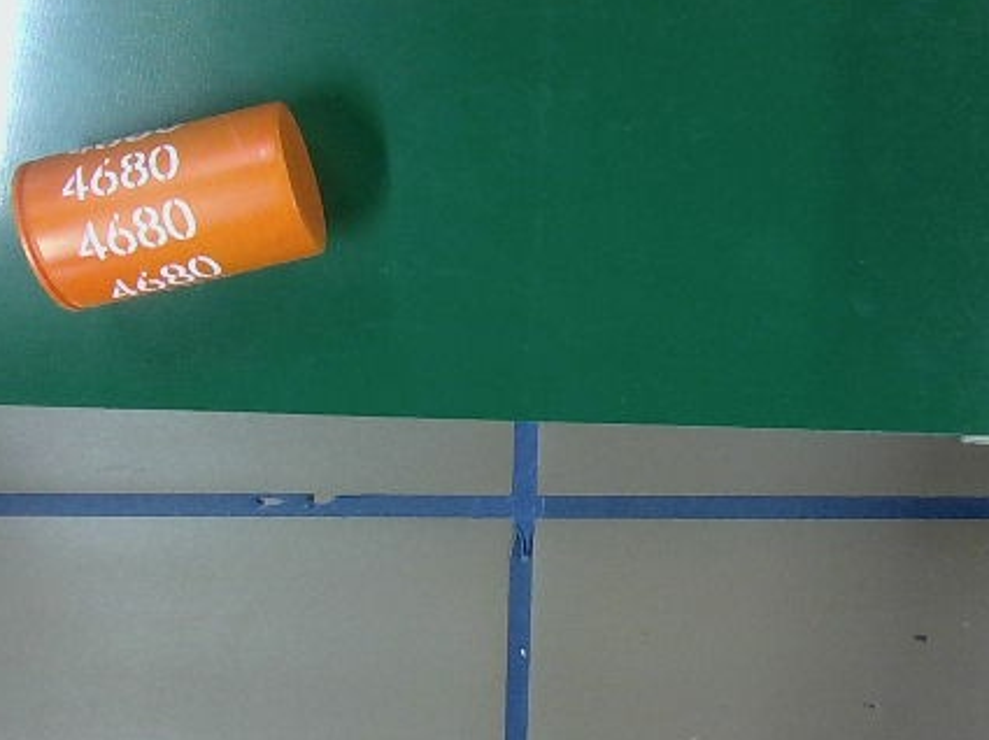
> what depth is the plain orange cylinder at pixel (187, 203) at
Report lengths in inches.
12.2in
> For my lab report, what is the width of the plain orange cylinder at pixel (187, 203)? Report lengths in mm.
45mm
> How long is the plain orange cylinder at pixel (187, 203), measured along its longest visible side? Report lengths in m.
0.086m
